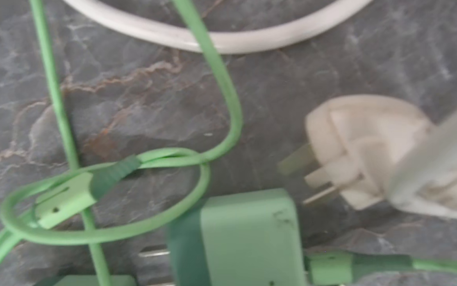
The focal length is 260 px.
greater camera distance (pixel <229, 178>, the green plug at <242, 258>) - Pixel <229, 178>.
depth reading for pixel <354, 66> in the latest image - 4.0 in.
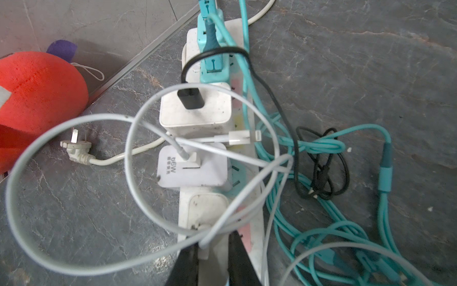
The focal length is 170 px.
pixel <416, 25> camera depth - 8.5 in.
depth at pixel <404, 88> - 7.8 in.
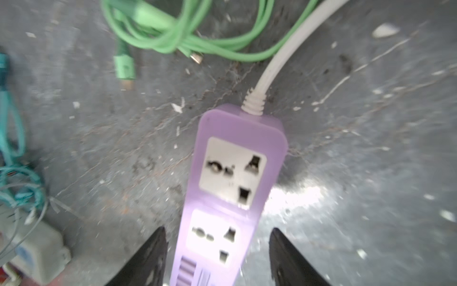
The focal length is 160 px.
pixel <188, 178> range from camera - 5.5 in.
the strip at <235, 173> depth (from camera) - 3.6 in.
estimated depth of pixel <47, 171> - 8.0 in.
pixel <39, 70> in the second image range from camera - 7.4 in.
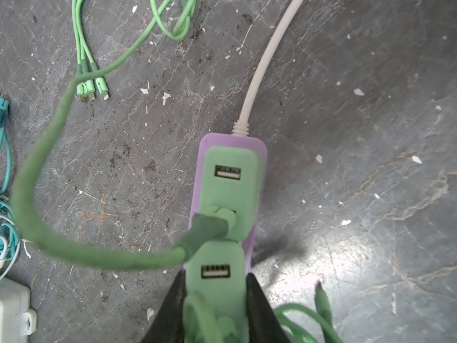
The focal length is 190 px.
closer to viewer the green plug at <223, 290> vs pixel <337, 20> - The green plug at <223, 290>.
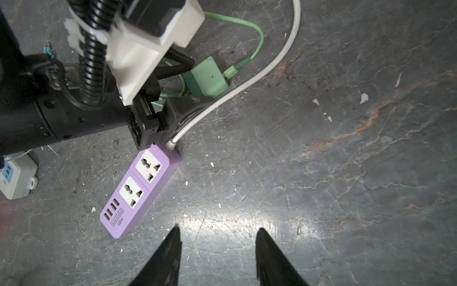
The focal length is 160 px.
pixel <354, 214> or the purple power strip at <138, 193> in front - Pixel <354, 214>.
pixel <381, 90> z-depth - 6.8 in.
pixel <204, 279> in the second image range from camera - 3.0 in.
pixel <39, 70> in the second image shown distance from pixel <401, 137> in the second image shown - 16.1 in.
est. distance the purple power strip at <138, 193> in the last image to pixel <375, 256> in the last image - 12.0 in.
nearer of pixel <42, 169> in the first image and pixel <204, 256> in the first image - Pixel <204, 256> in the first image.
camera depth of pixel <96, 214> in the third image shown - 7.8 in.
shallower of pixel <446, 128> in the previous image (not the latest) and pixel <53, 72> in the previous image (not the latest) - Pixel <446, 128> in the previous image (not the latest).
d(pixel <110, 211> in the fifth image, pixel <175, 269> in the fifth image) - 9.2 in.
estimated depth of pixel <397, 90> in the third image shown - 3.3 in.
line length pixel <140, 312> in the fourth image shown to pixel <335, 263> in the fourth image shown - 7.4 in.
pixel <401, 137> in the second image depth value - 7.3 in.
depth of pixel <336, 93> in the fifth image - 7.3 in.
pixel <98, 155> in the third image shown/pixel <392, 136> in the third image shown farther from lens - Pixel <98, 155> in the third image shown.
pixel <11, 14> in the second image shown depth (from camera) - 7.5 in.
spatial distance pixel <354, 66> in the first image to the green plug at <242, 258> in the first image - 3.1 in.
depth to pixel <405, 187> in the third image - 3.7 in.
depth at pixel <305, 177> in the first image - 4.1 in.
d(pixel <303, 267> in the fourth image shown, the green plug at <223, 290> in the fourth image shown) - 4.0 in.
